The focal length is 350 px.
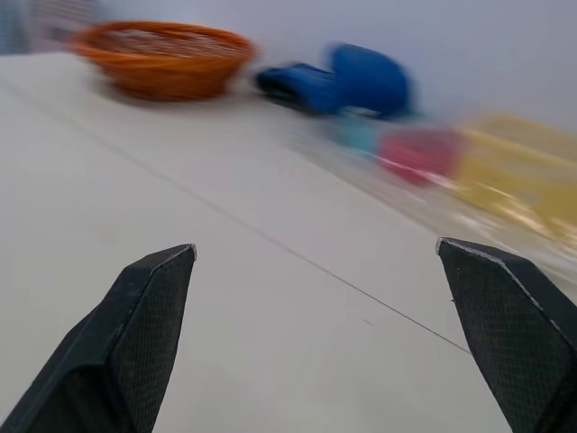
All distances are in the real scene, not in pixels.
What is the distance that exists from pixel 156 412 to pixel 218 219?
24.7 cm

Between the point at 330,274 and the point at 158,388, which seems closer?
the point at 158,388

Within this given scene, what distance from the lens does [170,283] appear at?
0.273 feet

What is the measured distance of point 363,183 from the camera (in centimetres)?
40.7

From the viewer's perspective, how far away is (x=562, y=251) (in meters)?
0.318

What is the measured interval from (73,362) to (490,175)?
0.410m

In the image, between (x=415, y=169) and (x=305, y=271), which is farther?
(x=415, y=169)

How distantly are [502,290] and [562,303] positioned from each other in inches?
0.43

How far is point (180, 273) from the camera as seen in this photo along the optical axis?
9.2 centimetres

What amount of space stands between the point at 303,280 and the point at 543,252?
0.229 m

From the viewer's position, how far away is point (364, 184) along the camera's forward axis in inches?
15.97

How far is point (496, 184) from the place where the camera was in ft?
1.217

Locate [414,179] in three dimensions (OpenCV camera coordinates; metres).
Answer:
(0.145, -0.045, 0.411)

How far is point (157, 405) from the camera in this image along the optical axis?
0.240ft

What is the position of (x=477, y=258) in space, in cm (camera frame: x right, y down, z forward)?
(4.4, 1.0, 8.3)

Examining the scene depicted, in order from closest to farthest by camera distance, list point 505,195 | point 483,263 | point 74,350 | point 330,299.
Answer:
point 74,350, point 483,263, point 330,299, point 505,195

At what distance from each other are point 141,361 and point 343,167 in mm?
381

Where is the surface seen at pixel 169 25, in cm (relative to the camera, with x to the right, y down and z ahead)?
(-23.6, -37.3, 67.8)

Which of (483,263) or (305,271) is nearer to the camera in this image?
(483,263)

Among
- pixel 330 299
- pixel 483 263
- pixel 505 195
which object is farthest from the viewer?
pixel 505 195

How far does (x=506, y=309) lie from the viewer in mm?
72

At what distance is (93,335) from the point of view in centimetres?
6.0

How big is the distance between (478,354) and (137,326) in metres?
0.076
